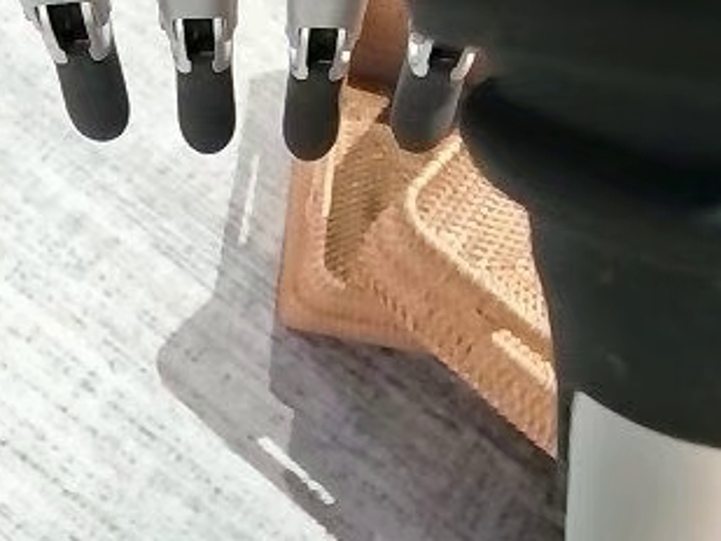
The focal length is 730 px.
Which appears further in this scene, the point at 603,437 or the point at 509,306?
the point at 509,306

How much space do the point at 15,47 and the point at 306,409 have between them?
0.399 metres

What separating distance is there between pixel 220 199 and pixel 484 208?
0.721 ft

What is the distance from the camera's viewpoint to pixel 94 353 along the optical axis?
0.542m

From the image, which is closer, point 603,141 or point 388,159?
point 603,141

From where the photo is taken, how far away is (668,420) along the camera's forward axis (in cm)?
7.3

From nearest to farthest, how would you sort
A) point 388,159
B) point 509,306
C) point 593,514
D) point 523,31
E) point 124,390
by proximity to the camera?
1. point 523,31
2. point 593,514
3. point 509,306
4. point 124,390
5. point 388,159

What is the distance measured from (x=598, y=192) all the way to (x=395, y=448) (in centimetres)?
55.9

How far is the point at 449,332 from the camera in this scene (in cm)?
47.4

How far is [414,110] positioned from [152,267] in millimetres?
446

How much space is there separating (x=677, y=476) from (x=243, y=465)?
1.676ft

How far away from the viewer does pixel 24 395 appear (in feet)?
1.686

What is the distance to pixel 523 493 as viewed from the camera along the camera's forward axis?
24.73 inches

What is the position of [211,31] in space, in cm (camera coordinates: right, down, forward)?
(-3.2, -5.1, 15.6)

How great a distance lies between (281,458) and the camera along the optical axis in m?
0.567

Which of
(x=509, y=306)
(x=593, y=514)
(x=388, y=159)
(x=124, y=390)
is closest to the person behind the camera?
(x=593, y=514)

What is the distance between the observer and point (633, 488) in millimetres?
80

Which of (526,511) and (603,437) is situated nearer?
(603,437)

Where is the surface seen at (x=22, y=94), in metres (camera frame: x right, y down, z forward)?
(-0.287, -0.150, 0.593)

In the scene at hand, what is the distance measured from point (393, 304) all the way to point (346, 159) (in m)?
0.217

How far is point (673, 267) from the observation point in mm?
64

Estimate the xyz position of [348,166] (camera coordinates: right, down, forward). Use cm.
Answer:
(-1.2, -9.3, 67.0)

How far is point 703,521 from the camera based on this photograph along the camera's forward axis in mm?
78
